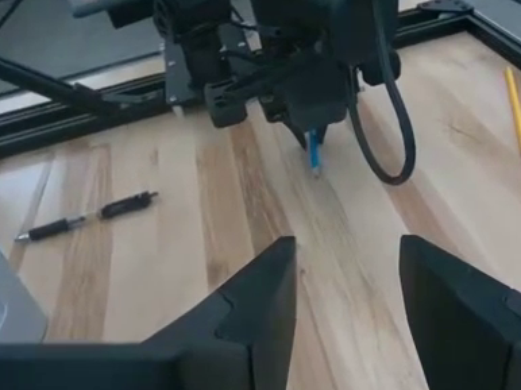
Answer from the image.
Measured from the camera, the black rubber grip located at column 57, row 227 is 44cm away.
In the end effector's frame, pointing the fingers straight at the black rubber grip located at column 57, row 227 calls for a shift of 26cm left and 15cm down.
